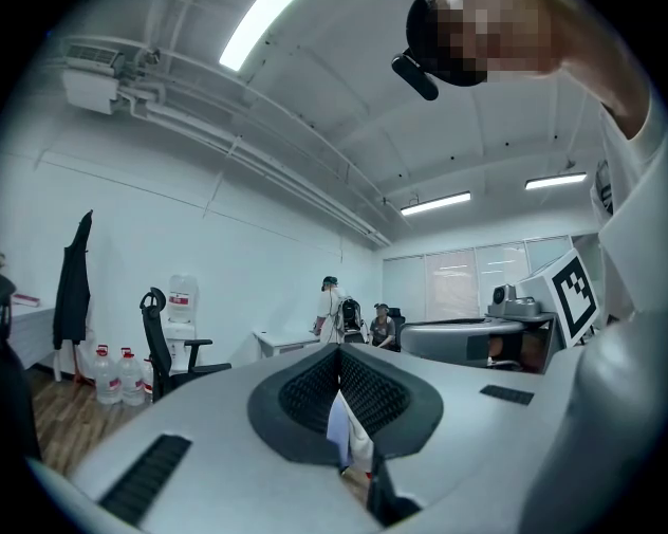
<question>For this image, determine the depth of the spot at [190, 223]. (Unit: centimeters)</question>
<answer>131.2 cm</answer>
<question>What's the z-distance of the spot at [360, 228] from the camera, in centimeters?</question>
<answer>299.0 cm</answer>
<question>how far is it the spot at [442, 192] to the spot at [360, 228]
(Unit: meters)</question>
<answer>1.917 m</answer>
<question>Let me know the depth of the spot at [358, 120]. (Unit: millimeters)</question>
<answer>1633 mm</answer>
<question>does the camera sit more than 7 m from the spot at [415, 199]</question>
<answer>no</answer>
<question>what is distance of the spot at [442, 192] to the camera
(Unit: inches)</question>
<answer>108.6 in</answer>
